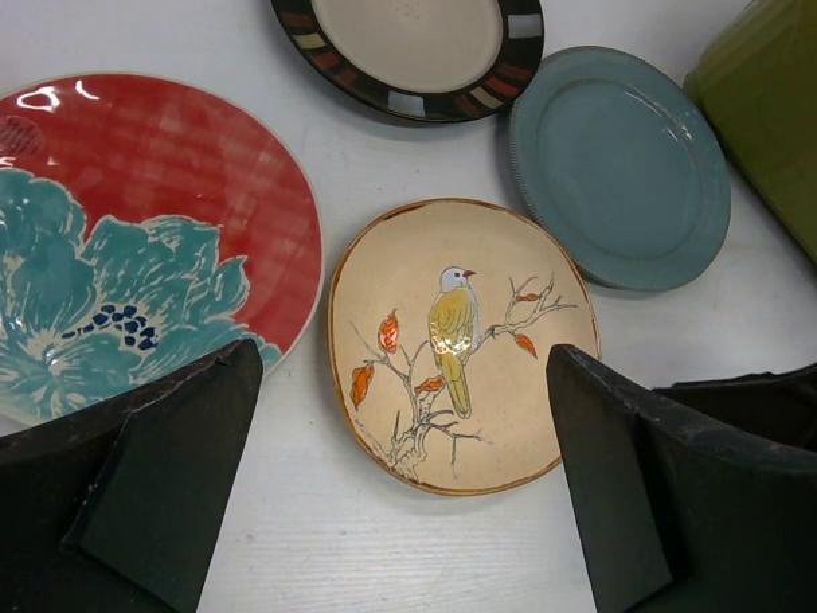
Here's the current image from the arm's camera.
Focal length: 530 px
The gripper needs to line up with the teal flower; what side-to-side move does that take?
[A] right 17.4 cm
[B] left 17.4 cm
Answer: B
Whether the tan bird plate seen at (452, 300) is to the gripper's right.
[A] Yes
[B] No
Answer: A
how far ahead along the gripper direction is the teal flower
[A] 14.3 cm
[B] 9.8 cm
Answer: B
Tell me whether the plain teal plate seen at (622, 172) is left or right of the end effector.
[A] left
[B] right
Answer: B
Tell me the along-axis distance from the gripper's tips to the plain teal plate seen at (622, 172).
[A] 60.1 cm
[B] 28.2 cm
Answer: B
